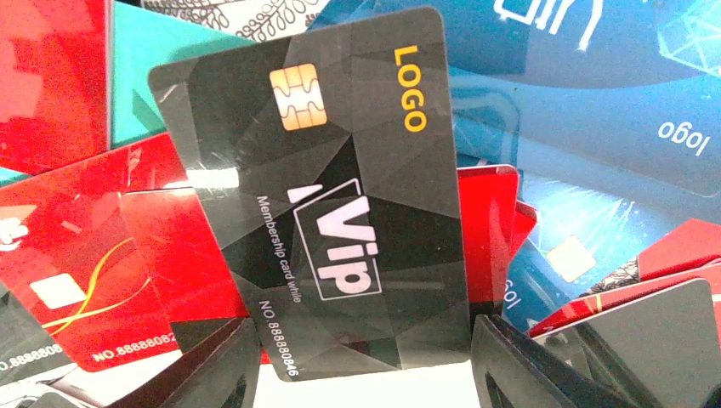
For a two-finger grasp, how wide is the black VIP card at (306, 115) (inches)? It measures about 2.1 in.
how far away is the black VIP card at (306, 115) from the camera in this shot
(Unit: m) It's roughly 0.070 m from the lens.
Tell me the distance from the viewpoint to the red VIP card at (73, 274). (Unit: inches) 3.5 in, roughly.
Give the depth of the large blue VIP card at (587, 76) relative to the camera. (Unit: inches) The depth is 2.9 in.
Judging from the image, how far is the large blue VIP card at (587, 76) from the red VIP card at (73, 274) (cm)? Around 12.5 cm, point to point.
